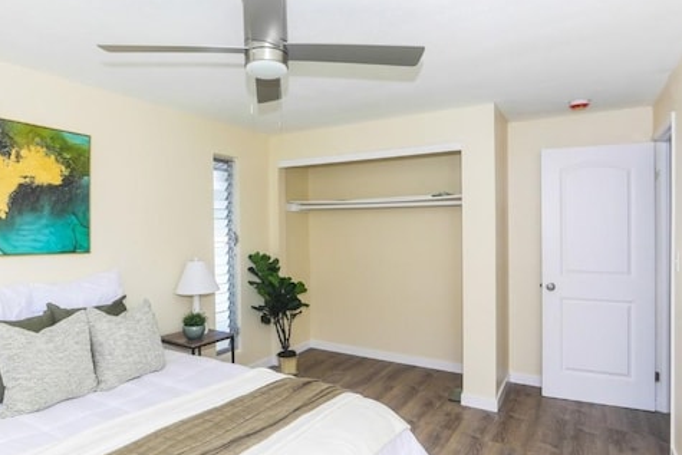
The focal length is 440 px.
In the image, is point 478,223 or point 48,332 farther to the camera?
point 478,223

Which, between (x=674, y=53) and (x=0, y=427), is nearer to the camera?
(x=0, y=427)

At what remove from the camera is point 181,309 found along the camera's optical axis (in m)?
3.48

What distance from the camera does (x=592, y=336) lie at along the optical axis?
3.79m

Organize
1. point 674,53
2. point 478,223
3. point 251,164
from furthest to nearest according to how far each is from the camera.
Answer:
point 251,164 → point 478,223 → point 674,53

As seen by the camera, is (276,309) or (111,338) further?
(276,309)

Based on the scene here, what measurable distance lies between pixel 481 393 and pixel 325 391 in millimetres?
1940

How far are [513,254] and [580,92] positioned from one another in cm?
153

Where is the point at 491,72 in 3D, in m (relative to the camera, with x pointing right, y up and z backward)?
(0.93, 0.97, -2.83)

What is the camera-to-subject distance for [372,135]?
402cm

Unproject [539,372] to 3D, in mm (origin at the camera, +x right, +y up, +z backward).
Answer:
(1783, -1318, -4098)

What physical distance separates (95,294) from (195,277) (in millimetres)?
789

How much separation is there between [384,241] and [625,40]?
2.84 metres

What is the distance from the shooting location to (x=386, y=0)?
6.24 ft

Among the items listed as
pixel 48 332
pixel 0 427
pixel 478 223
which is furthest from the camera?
pixel 478 223

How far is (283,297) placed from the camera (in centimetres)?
410

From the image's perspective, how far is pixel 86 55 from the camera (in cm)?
237

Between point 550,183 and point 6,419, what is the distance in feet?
13.2

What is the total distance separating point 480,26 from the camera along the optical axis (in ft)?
7.19

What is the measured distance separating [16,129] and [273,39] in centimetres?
185

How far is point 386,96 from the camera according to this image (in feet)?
10.8

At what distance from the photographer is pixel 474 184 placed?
3591 mm

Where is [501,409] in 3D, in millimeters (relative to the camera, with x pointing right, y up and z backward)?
(1268, -1453, -3569)
